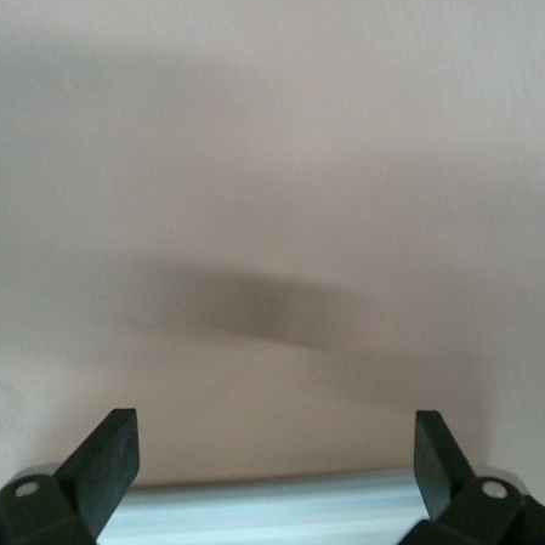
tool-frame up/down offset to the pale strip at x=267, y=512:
down: 8.1 centimetres
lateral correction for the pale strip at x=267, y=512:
left
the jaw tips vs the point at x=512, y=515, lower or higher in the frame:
higher
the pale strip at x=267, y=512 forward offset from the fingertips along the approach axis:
8.0 centimetres
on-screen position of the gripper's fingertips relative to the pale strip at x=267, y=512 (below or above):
above
